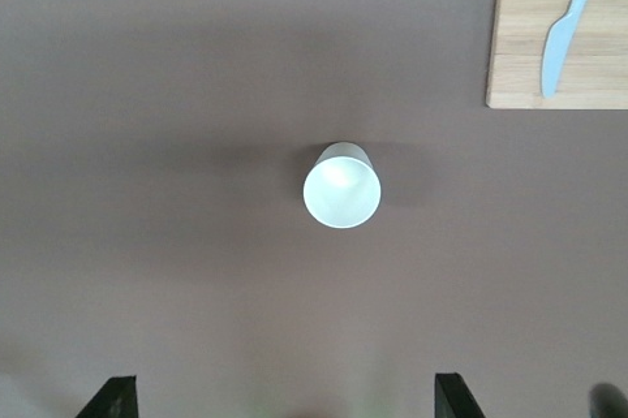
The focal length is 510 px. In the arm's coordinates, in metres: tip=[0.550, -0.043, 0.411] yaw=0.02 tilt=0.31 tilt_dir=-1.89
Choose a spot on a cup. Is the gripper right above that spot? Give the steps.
Cup: pixel (340, 190)
Spot straight below the gripper: (345, 102)
Gap right in the image ≈ -0.001 m
Gap up in the image ≈ -0.075 m
Image right, in the arm's axes = (cos(yaw), sin(yaw)) = (cos(0.02), sin(0.02)) = (1.000, 0.020)
Image up, in the arm's axes = (-sin(yaw), cos(yaw)) = (-0.020, 1.000)
Move = gap right * image right + gap up * image up = -0.001 * (1.000, 0.020) + (-0.075) * (-0.020, 1.000) = (0.001, -0.075) m
Target = tip + move = (0.550, -0.043) + (0.001, -0.075) = (0.551, -0.118) m
Distance to move = sqrt(0.001^2 + (-0.075)^2) = 0.075 m
Lined up (within 0.02 m)? 0.075 >= 0.02, so no
